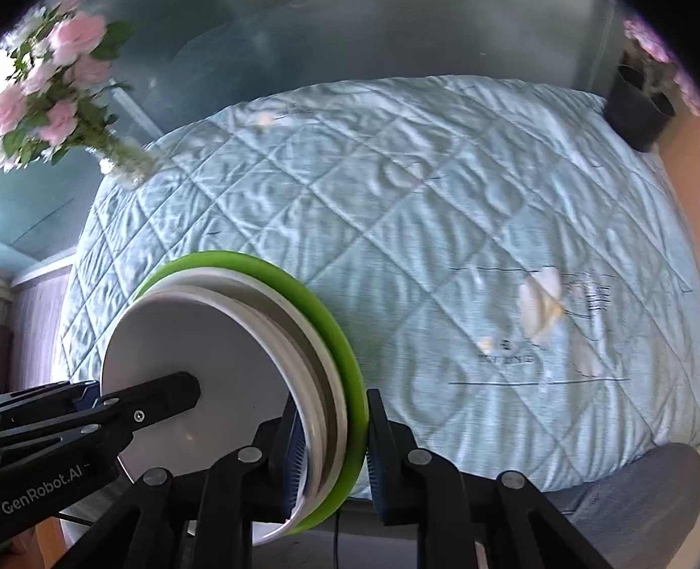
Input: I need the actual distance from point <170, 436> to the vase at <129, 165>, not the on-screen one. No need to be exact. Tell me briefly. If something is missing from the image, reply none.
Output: Roughly 57 cm in a straight line.
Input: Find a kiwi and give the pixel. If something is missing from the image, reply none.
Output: none
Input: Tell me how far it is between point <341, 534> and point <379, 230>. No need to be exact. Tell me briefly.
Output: Just about 35 cm.
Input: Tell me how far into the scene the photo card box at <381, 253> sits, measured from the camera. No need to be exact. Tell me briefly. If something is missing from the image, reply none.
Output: none
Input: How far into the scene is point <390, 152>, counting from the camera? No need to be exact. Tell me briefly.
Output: I'd say 39 cm.
